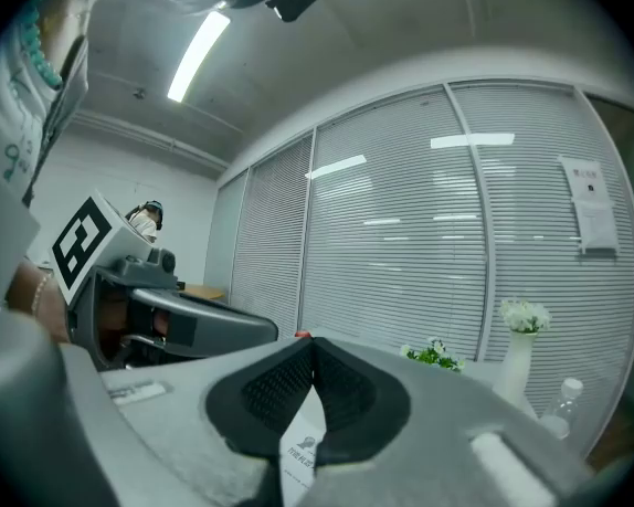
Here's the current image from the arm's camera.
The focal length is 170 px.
Input: Which one's nearer, the spot at (212, 170) or the spot at (318, 203)?
Output: The spot at (318, 203), by the look of it.
Input: Which one's nearer, the spot at (336, 210) or the spot at (462, 219)?
Output: The spot at (462, 219), by the look of it.
Input: Which one's nearer, the spot at (256, 137) or the spot at (456, 304)?
Output: The spot at (456, 304), by the look of it.
Input: Depth of the spot at (376, 268) from the viewer? [cm]
Output: Roughly 91.3 cm from the viewpoint.
Input: how far is the spot at (376, 268) from the spot at (462, 219) in real life
[cm]
Output: Just about 52.4 cm.
Input: Next, the distance between the spot at (336, 210) and the spot at (256, 137). [cm]
Output: Best guess: 202.8 cm.
Input: Length of the straight line joining the spot at (456, 304) and the spot at (212, 170)? [cm]
Output: roughly 382.9 cm
